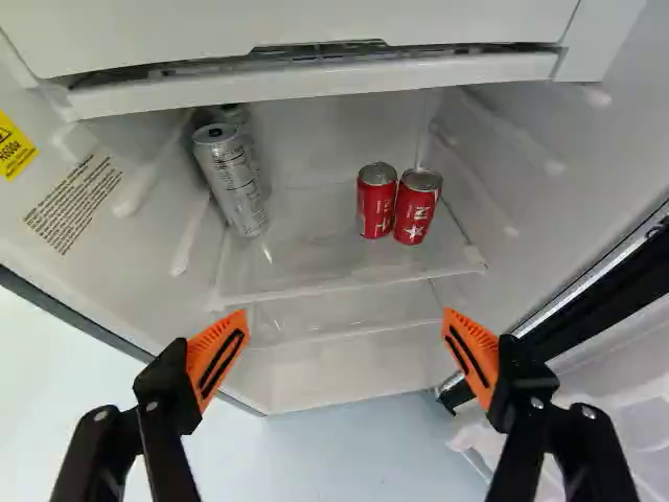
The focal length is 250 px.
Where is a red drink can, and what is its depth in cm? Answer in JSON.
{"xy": [419, 192], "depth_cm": 32.4}
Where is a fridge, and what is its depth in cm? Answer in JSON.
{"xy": [533, 101], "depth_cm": 24.8}
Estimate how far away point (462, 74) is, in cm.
17.1
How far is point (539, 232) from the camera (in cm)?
26.6
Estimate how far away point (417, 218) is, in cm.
34.9
